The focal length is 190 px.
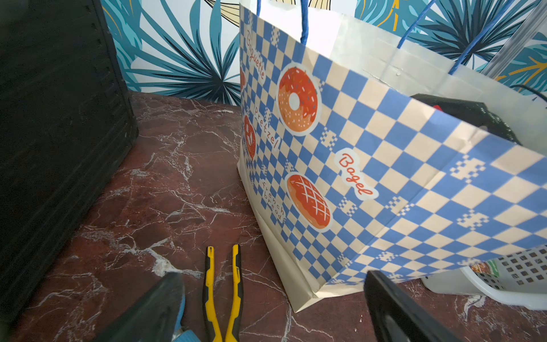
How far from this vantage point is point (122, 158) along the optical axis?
34.9 cm

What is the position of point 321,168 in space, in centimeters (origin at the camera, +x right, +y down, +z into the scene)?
(3.6, -0.1, 14.2)

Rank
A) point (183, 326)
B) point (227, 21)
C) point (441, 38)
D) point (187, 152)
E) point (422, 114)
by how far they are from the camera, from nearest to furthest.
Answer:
point (422, 114) → point (183, 326) → point (187, 152) → point (227, 21) → point (441, 38)

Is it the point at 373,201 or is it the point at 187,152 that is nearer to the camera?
the point at 373,201

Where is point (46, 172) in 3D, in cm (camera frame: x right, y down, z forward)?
(-25.0, 0.3, 21.0)

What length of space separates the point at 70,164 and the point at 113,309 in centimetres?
17.5

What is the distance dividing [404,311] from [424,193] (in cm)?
5.3

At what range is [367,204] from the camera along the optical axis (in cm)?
12.0

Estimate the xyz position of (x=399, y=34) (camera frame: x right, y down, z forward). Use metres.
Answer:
(0.372, -0.374, 0.561)

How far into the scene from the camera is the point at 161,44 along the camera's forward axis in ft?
1.647

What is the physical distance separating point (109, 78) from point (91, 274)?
262mm

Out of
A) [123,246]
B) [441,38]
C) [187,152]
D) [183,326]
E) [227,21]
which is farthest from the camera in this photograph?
[441,38]

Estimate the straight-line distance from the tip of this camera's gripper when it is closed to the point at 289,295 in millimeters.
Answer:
202

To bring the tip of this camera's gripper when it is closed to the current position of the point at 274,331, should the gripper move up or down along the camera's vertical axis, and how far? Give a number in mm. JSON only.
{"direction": "down", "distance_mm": 142}

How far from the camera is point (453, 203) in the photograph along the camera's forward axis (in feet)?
0.314

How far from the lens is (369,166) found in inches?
4.30

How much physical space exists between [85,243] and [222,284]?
0.649 ft

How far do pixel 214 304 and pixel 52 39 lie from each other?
0.337m

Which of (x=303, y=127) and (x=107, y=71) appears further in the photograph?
(x=107, y=71)

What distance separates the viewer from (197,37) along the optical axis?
50.2 centimetres

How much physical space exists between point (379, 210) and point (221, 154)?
377 mm

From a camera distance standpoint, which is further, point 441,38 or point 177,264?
point 441,38

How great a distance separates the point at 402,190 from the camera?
10.0 centimetres

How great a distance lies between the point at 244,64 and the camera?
20.9cm

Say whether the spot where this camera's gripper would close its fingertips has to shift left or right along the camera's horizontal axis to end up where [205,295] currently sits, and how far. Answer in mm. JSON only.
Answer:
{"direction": "left", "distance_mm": 87}

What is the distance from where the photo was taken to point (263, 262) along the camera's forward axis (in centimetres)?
29.8

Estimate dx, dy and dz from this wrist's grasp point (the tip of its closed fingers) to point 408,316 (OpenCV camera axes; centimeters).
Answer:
(4.7, -0.3, -2.9)
